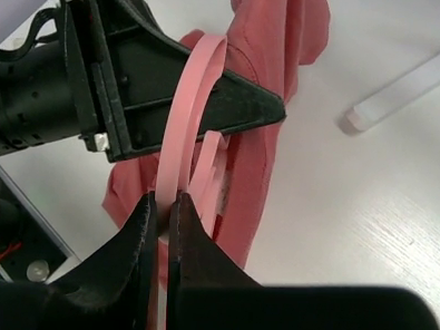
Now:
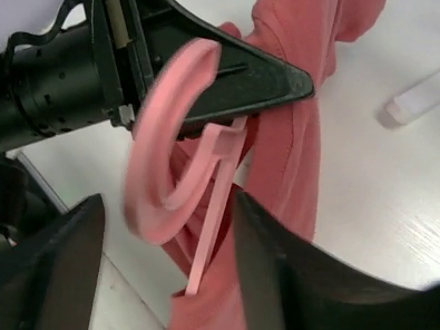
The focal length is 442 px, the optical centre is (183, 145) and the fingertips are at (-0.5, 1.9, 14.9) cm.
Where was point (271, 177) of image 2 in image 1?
[246, 197]
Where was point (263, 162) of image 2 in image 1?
[241, 182]
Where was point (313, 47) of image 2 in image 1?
[280, 71]
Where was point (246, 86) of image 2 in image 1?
[217, 109]
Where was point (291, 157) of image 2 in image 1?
[265, 176]
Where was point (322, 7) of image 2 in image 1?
[284, 36]
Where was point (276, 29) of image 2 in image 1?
[248, 54]
